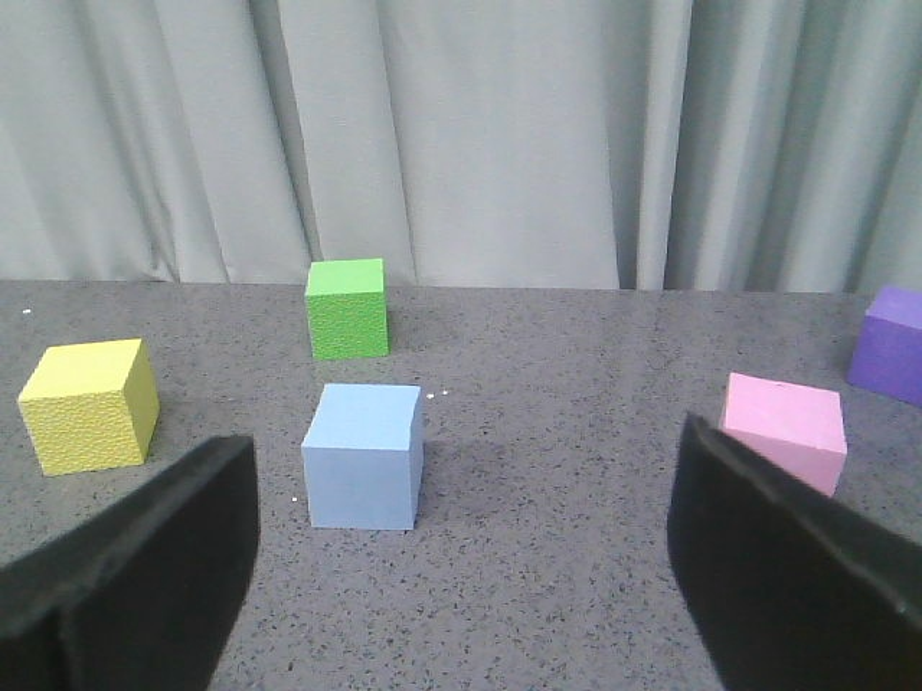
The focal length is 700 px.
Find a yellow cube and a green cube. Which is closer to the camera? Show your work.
Yellow cube: at (88, 399), depth ≈ 43.5 cm
Green cube: at (343, 295), depth ≈ 54.6 cm
Compare the depths: 43.5 < 54.6
Closer to the camera: yellow cube
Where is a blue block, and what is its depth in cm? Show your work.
Position in the image: (363, 442)
Opposite edges: (362, 385), (362, 527)
Size in the image = 527 - 385 = 142 px
Actual size ≈ 8.3 cm
Distance from the camera = focal length × actual size / size in the image = 700 × 8.3 / 142 = 40.9 cm
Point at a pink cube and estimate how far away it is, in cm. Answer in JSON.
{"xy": [785, 421], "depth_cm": 40.2}
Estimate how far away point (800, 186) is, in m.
0.659
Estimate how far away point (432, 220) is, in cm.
67.0
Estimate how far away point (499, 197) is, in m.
0.651
